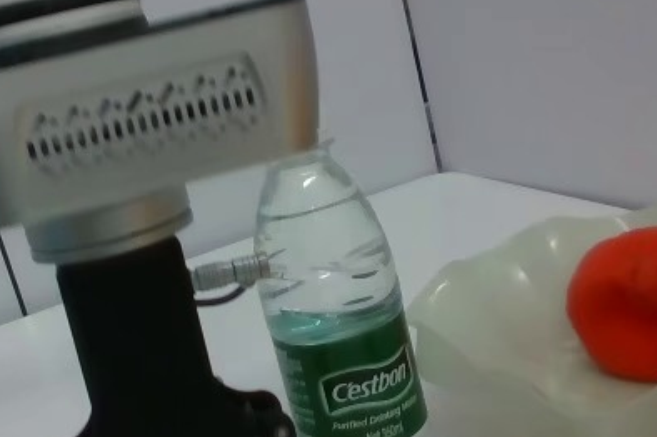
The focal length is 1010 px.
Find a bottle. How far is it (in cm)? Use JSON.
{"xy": [329, 292], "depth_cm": 41.9}
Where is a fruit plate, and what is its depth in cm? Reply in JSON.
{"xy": [501, 346], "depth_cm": 52.1}
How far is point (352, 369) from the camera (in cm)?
42.2
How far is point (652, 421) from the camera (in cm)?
38.1
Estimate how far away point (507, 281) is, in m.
0.541
